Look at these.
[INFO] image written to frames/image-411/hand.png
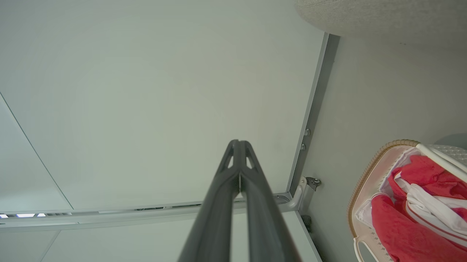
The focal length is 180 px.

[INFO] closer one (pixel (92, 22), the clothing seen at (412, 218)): the clothing seen at (412, 218)
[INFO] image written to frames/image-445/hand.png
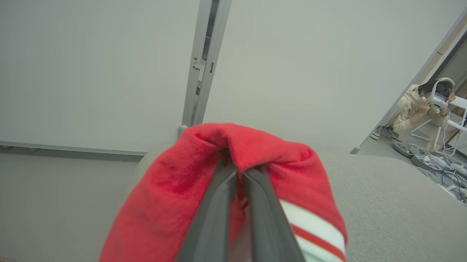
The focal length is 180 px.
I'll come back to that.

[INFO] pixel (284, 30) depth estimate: 586 millimetres
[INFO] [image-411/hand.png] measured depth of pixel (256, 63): 649 millimetres
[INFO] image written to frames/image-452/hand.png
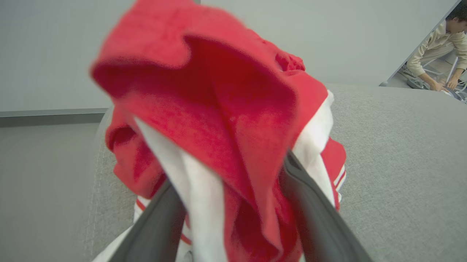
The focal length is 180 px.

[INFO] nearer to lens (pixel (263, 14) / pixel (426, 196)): pixel (426, 196)
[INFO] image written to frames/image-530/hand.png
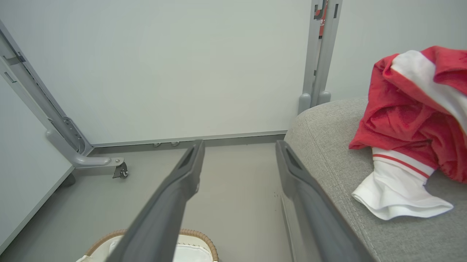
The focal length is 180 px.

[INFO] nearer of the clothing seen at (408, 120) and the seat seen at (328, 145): the clothing
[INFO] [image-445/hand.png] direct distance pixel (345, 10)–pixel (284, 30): 217 millimetres
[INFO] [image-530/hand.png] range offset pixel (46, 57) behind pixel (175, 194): 502 millimetres
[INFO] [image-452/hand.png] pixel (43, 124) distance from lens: 539 millimetres
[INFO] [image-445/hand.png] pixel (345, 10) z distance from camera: 583 millimetres
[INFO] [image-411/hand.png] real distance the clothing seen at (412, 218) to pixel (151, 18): 807 millimetres
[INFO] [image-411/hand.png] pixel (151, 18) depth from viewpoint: 542 millimetres
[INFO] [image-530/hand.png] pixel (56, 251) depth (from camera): 515 millimetres
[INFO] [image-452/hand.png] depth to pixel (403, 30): 643 millimetres
